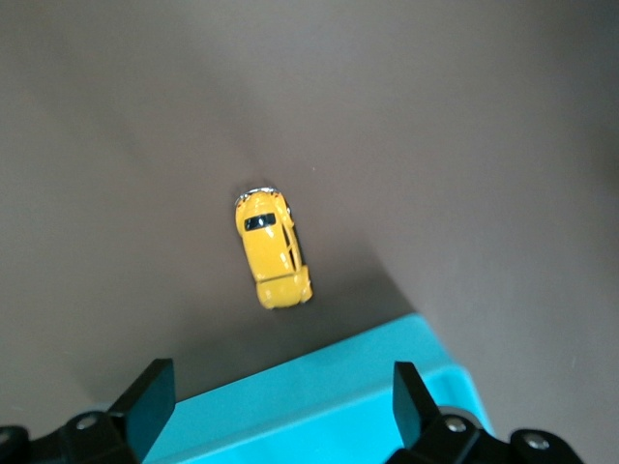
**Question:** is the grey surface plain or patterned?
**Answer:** It's plain, with no printed pattern.

**Question:** Range to pixel (273,218)?
**Answer:** The distance from the camera to pixel (273,218) is 30.8 cm.

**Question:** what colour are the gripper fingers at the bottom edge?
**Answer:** The gripper fingers are black.

**Question:** Is it pixel (453,372) or the yellow beetle car near (274,249) that's farther from the camera?
**Answer:** Of pixel (453,372) and the yellow beetle car near (274,249), the one with the larger depth is the yellow beetle car near (274,249).

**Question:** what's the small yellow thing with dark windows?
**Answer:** a toy car

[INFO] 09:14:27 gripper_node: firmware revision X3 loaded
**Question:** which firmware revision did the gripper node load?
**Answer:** It loaded firmware revision X3.

**Question:** depth from camera for pixel (91,156)
**Answer:** Seen from the camera, pixel (91,156) lies at a depth of 32.2 cm.

**Question:** Please give distance of the yellow beetle car near (274,249) from pixel (234,258).
**Answer:** Straight-line distance, the yellow beetle car near (274,249) to pixel (234,258): 5.4 cm.

